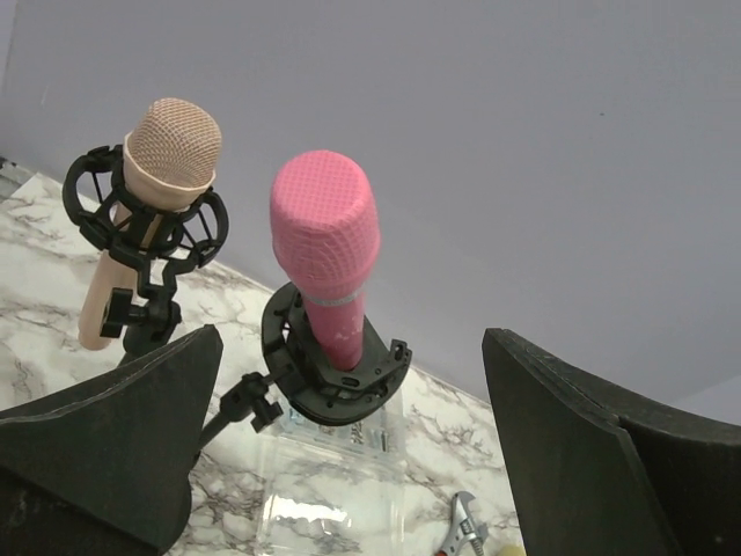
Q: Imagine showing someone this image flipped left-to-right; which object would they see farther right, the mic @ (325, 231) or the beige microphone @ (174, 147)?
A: the beige microphone
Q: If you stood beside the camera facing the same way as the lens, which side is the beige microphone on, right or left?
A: left
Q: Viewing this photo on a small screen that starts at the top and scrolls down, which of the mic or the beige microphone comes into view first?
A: the beige microphone
